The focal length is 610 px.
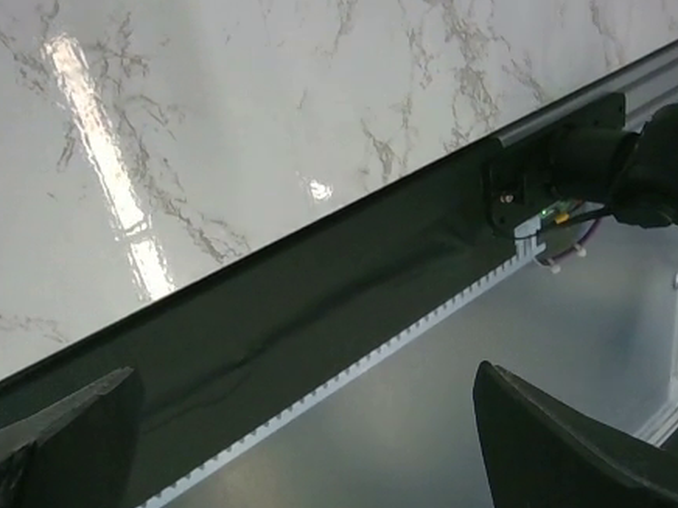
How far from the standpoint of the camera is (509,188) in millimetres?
526

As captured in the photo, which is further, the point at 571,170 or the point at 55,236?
the point at 571,170

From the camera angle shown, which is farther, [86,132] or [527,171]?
[527,171]

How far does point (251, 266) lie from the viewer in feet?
1.28

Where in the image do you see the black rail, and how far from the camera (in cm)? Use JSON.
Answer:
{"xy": [318, 311], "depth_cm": 43.2}

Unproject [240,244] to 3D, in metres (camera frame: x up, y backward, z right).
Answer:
(0.006, -0.383, -0.062)

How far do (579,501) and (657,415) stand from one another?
36.70 inches

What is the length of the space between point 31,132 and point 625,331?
2.276ft

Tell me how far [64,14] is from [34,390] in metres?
0.19

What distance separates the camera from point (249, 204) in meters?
0.38

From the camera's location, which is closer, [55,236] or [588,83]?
[55,236]

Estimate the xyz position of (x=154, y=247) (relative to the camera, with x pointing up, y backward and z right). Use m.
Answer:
(0.003, -0.347, -0.106)

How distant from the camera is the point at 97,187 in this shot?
31.9 centimetres

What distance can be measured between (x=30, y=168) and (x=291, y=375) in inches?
8.68

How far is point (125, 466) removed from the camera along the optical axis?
0.430ft

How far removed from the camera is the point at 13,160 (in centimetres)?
29.1

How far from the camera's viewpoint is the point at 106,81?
310 mm

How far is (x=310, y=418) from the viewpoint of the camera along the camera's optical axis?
45.5 centimetres
